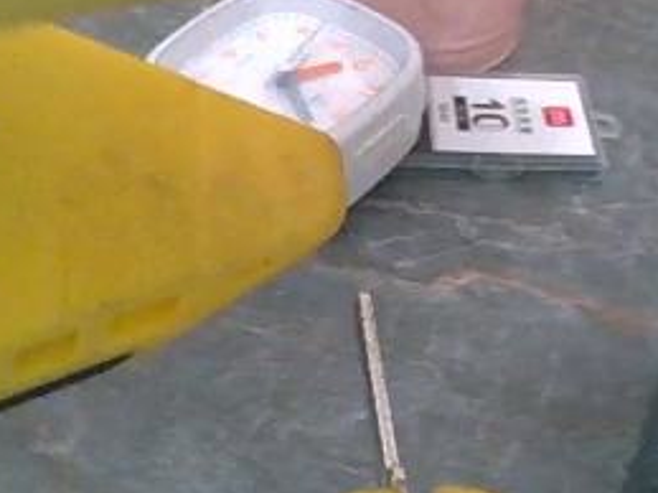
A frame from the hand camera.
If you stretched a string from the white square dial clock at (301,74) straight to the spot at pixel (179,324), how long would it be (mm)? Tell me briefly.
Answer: They're about 249 mm apart.
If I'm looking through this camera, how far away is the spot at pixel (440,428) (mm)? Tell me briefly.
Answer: Roughly 320 mm from the viewpoint.
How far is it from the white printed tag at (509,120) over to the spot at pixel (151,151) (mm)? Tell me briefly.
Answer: My estimate is 288 mm.
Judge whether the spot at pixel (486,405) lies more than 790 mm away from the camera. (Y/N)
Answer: N.
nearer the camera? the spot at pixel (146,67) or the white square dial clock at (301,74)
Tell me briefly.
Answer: Should be the spot at pixel (146,67).
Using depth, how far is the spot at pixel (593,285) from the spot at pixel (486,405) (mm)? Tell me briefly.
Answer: roughly 67 mm
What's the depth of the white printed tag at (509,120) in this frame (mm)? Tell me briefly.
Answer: 399 mm, roughly.
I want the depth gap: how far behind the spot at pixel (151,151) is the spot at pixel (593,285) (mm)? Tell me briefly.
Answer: Close to 229 mm.
